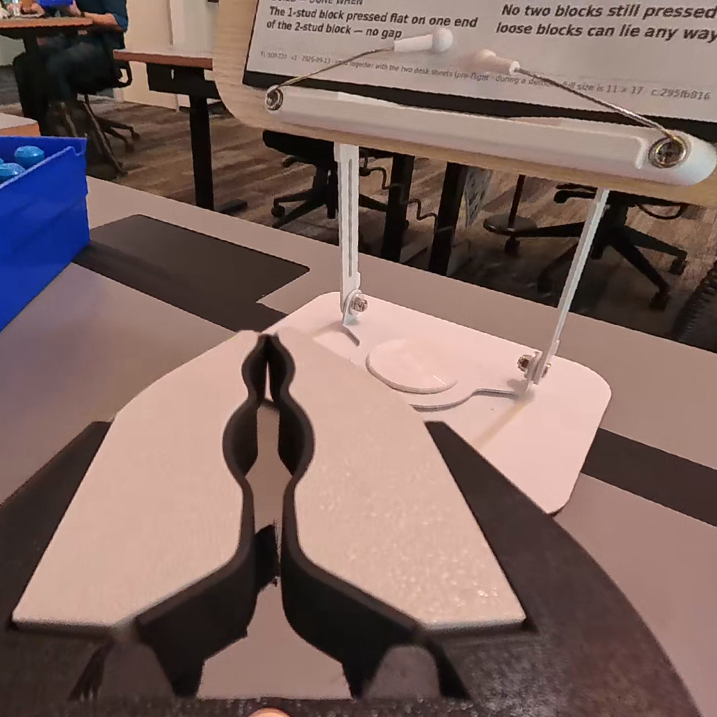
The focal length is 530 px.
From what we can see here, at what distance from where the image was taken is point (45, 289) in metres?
0.44

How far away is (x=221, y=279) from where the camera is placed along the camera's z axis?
1.581 feet

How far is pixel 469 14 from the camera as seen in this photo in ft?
0.86

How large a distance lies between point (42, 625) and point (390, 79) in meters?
0.29

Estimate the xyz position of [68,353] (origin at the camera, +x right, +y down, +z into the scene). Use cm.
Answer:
(-21.5, -0.4, 36.1)

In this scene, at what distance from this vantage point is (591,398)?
0.37 metres

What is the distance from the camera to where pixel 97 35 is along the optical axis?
3259 millimetres

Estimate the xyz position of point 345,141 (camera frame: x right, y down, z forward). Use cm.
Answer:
(-1.2, -12.3, 31.0)

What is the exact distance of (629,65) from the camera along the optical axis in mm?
238

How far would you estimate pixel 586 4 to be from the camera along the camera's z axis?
0.24 m

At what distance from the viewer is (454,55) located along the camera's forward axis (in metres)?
0.27

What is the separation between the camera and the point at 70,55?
3.01 m

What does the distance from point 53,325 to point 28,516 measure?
0.38 m

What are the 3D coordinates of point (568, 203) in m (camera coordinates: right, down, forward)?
(1.089, -0.835, 3.180)
